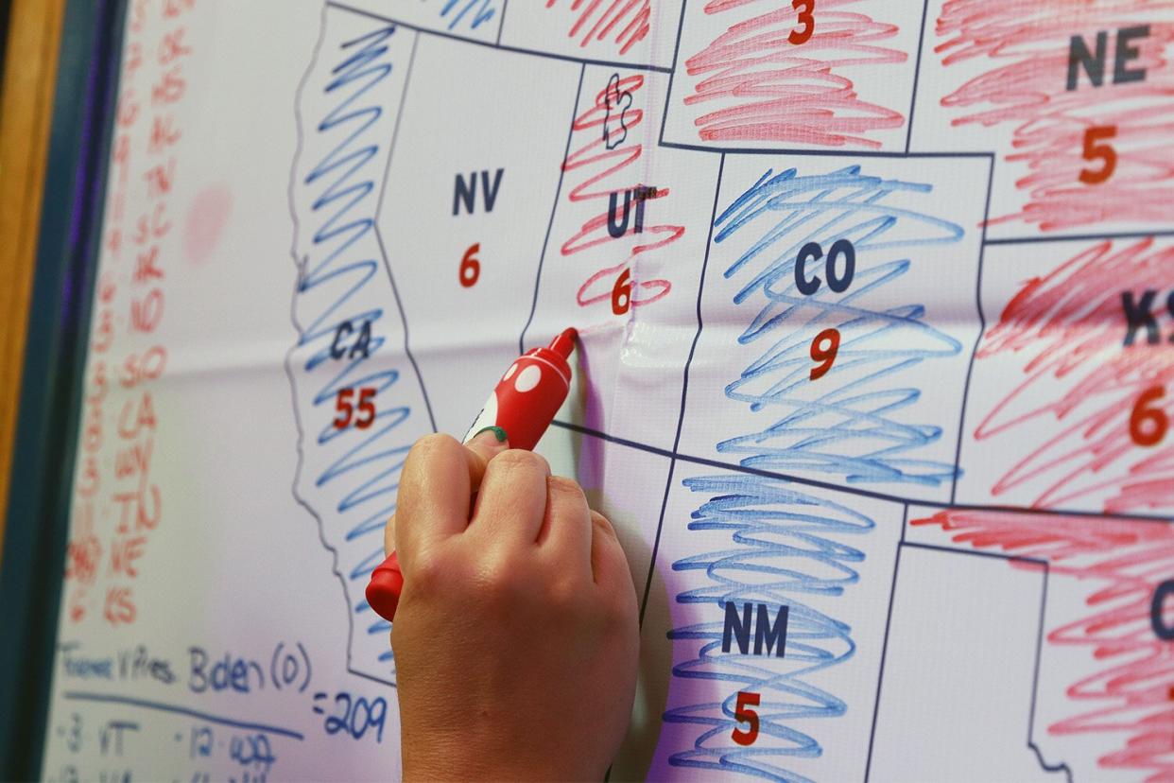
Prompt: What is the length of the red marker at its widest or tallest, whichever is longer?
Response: 11.5 centimeters

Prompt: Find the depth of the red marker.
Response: 53.6 centimeters

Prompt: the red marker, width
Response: 2.1 centimeters

